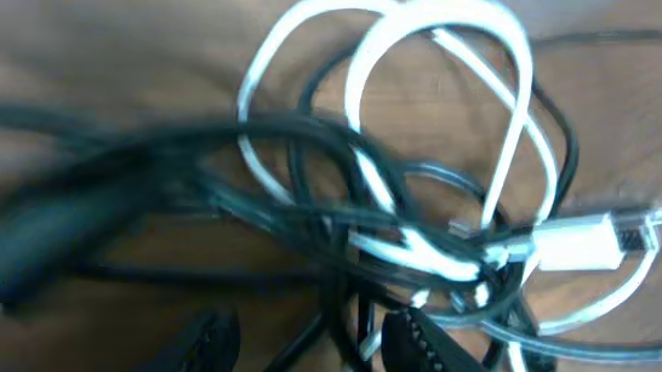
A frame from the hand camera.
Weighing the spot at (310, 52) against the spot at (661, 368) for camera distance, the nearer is the spot at (310, 52).
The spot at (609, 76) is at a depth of 10.7 inches.
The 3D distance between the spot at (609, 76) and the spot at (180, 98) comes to 11.1 inches.
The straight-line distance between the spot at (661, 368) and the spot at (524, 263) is 5.6 inches.
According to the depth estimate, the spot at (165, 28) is 4.8 inches from the camera.
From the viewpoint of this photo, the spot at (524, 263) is 4.4 inches away.
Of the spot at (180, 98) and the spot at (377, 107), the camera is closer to the spot at (180, 98).
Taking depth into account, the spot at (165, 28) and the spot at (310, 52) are 2.0 inches apart.
